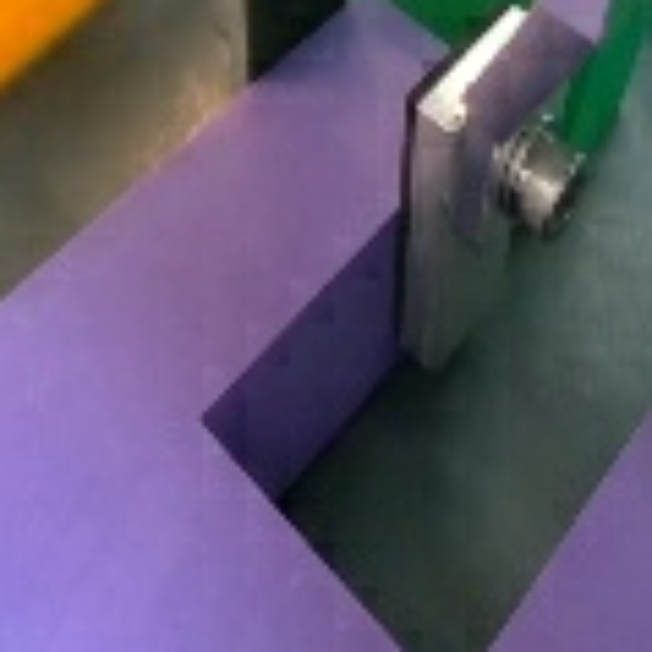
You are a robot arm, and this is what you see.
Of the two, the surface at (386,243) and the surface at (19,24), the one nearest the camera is the surface at (386,243).
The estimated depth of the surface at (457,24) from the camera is 16.2 centimeters.
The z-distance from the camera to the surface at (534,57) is 12.0 centimeters.
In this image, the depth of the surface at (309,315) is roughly 12.5 centimeters.
